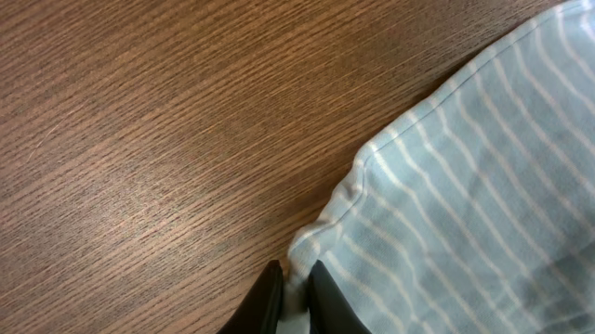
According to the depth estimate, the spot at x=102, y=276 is 12.6 centimeters from the camera.
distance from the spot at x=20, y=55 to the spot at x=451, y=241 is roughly 19.3 centimeters
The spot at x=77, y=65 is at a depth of 12.1 centimeters.
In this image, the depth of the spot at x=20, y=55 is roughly 12.1 centimeters.
